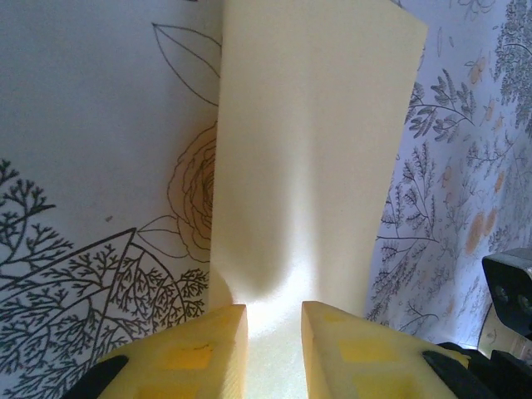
1. tool tip to the paper seen at x=316, y=150, distance please
around 56 mm
